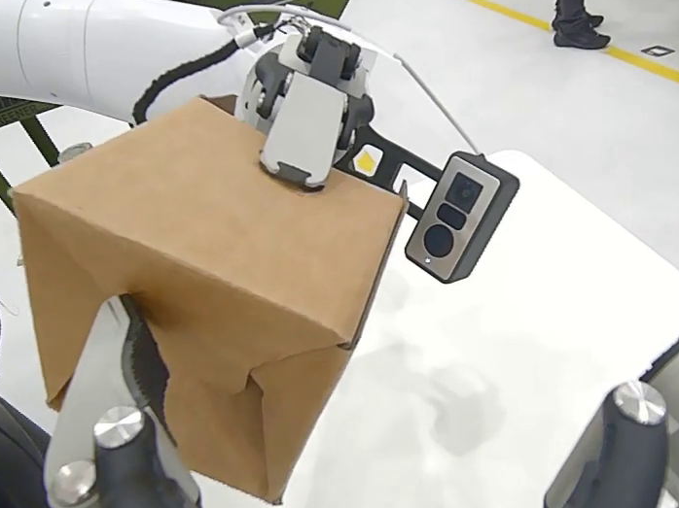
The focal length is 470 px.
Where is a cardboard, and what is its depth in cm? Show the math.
Position in the image: (248, 274)
Edge pixels: (13, 201), (349, 352)
Size in pixels = √((349 − 13)² + (352 − 201)²) = 368 px
Real size ≈ 8.3 cm
Distance from the camera = focal length × real size ÷ size in pixels = 470 × 8.3 ÷ 368 = 10.6 cm
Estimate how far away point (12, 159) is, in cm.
204.2
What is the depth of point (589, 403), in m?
0.391
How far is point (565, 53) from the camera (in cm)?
213.5
